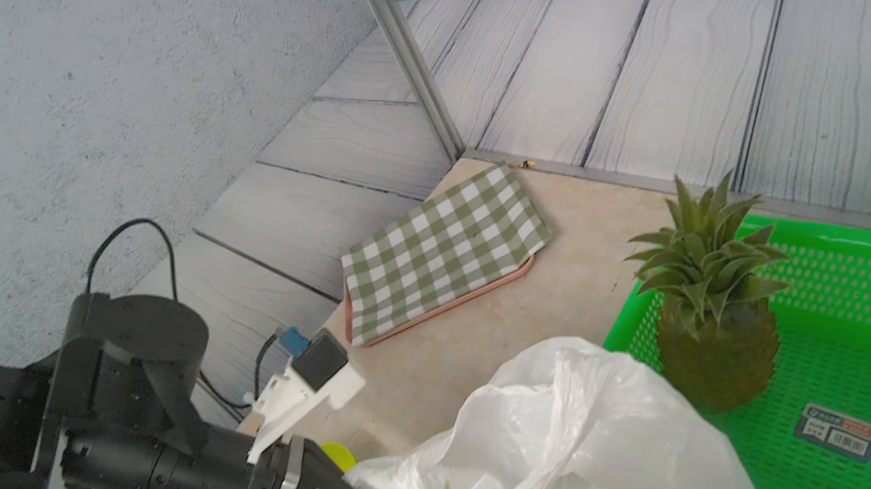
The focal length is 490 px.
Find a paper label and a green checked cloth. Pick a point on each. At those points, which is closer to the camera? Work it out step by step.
Paper label: pixel (834, 430), depth ≈ 42.3 cm
Green checked cloth: pixel (472, 235), depth ≈ 74.4 cm
Depths: 42.3 < 74.4
Answer: paper label
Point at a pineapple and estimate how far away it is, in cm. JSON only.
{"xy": [717, 330], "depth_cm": 39.2}
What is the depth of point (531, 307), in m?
0.636
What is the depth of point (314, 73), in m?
0.727
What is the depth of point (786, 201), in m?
0.574
